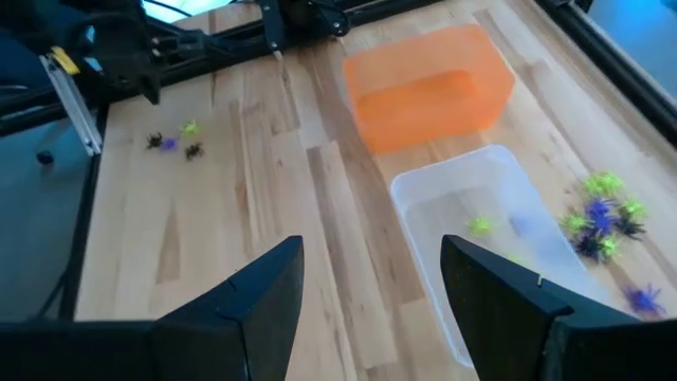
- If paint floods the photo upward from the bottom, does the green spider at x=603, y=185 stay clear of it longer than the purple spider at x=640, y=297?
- yes
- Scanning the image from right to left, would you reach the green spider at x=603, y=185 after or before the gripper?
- before
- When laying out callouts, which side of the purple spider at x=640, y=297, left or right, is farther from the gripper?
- right
